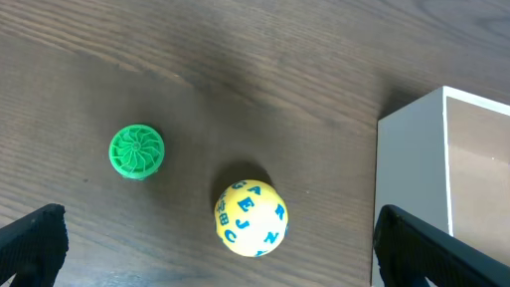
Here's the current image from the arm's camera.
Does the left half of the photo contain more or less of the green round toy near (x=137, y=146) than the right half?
more

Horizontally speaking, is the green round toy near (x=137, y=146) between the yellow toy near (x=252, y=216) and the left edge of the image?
yes

